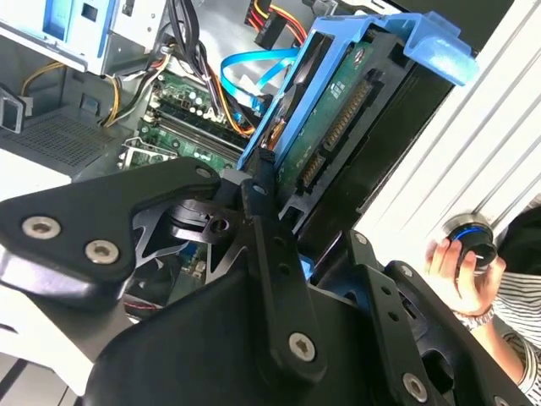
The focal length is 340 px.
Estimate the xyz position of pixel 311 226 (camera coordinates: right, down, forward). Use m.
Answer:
(0.016, 0.009, 0.127)

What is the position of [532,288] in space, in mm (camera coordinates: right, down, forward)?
(577, 192, 727)

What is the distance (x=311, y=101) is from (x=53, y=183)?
288 mm

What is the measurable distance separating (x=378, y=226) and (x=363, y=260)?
421mm

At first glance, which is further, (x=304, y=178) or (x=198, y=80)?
(x=198, y=80)

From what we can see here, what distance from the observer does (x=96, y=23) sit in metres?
0.241

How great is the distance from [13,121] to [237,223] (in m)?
0.295

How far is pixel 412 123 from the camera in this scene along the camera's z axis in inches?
4.23

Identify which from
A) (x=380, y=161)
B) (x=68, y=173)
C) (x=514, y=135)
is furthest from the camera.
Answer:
(x=514, y=135)

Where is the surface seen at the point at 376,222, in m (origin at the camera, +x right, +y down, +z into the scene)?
(0.163, 0.031, 0.507)

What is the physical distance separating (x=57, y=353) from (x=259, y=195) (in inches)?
2.83

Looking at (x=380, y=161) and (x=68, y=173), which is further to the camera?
(x=68, y=173)

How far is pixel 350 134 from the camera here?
0.114 m

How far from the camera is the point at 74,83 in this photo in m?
0.421

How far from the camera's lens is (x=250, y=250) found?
88mm

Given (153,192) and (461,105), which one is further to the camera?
(461,105)

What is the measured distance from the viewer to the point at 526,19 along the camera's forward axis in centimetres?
37.6

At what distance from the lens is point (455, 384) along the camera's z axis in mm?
86

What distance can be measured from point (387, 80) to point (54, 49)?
265mm

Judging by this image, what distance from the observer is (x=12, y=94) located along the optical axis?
286mm

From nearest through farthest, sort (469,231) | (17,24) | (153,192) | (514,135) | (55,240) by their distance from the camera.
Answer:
(55,240), (153,192), (17,24), (514,135), (469,231)

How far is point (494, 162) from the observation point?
1.491 ft

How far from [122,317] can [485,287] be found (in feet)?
1.847
